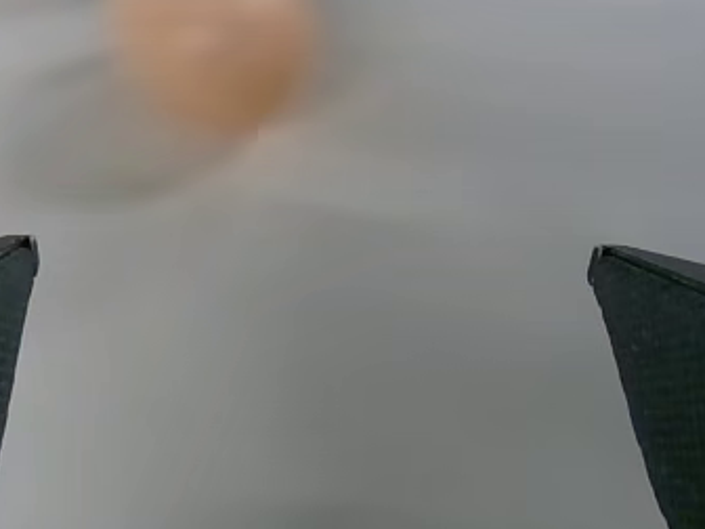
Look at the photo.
the spot at (212, 95) depth (from camera): 15.0 centimetres
farther from viewpoint the spot at (34, 269) vs the spot at (122, 217): The spot at (122, 217)
the spot at (59, 74) depth value: 18.4 centimetres
depth reading for the spot at (191, 154): 16.7 centimetres
